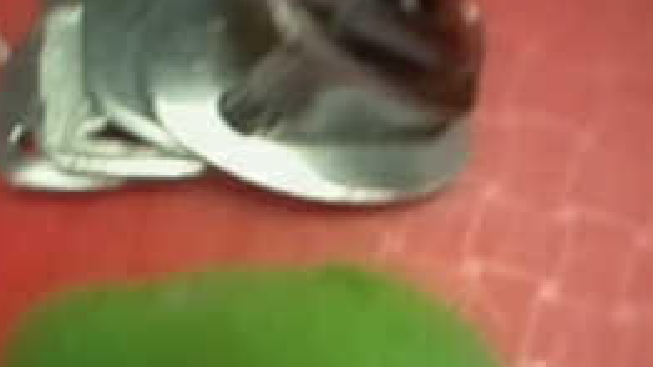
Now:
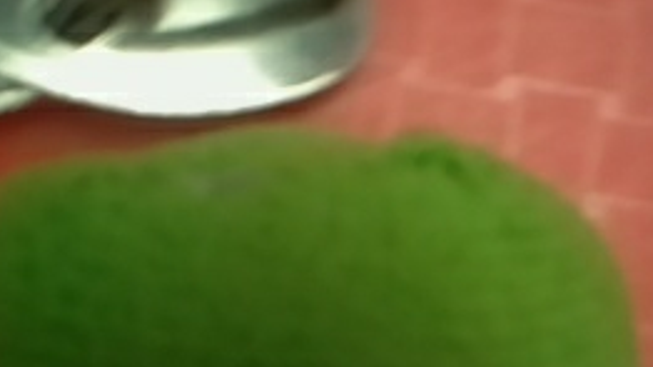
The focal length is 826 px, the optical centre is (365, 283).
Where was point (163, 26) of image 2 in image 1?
[311, 131]
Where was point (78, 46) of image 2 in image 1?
[246, 136]
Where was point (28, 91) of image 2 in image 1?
[200, 163]
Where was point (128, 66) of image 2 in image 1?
[280, 156]
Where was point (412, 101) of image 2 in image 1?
[489, 214]
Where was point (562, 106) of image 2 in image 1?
[604, 233]
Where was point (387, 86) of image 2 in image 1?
[471, 200]
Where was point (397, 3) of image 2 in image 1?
[485, 138]
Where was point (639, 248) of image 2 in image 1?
out of view
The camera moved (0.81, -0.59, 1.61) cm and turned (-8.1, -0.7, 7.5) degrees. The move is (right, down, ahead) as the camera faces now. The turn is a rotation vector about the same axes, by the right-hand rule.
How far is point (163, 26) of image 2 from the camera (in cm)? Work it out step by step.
In image 1: (311, 131)
Lens distortion: small
With the camera's turn undone = (311, 131) rotated by (8.1, 0.7, -7.5) degrees = (291, 15)
Shift in x = 291 - 163 = 128 px
Pixels from centre = 291 - 365 = -74 px
Depth = (focal length * move right - pixels from centre * move ahead) / shift = (826 * 0.81 - (-74) * 1.61) / 128 = (669.06 - (-119.14)) / 128 = 788.2 / 128 = 6.2 cm
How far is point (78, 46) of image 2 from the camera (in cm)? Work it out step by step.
In image 1: (246, 136)
Lens distortion: small
With the camera's turn undone = (246, 136) rotated by (8.1, 0.7, -7.5) degrees = (226, 29)
Shift in x = 226 - 78 = 148 px
Pixels from centre = 226 - 365 = -139 px
Depth = (focal length * move right - pixels from centre * move ahead) / shift = (826 * 0.81 - (-139) * 1.61) / 148 = (669.06 - (-223.79)) / 148 = 892.85 / 148 = 6.0 cm
